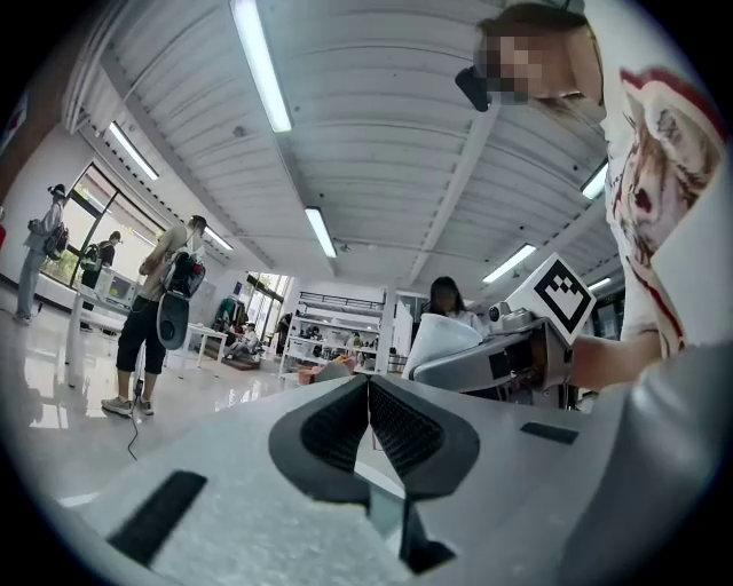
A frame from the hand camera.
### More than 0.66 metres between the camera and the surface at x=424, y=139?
Yes.

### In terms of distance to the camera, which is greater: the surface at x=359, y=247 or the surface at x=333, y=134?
The surface at x=359, y=247.

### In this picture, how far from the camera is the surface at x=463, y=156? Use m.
~1.35 metres.

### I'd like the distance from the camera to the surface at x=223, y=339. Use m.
~2.44 metres.

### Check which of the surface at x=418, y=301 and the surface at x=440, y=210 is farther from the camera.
The surface at x=418, y=301.

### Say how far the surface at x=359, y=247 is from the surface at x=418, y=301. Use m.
~3.03 metres.

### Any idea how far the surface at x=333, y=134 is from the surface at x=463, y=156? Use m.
~1.34 metres.

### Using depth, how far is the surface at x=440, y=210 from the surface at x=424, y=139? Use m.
~0.96 metres.

